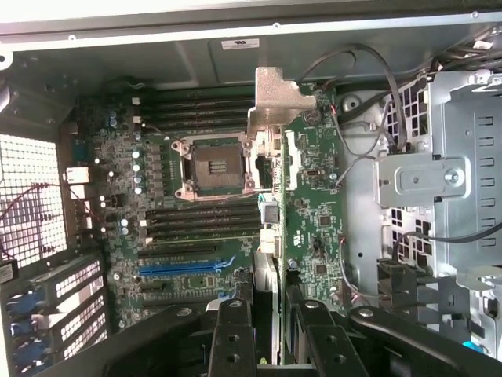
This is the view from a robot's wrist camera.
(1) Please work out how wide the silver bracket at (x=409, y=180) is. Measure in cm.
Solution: About 4.8 cm.
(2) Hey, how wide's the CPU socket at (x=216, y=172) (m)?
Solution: About 0.081 m.
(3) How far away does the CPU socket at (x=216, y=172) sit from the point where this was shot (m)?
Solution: About 0.359 m.
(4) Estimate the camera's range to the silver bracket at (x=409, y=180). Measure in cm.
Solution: About 28.5 cm.
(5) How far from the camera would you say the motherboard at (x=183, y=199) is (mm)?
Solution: About 361 mm.
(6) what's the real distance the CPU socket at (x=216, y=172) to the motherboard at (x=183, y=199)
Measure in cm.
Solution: About 5.0 cm.
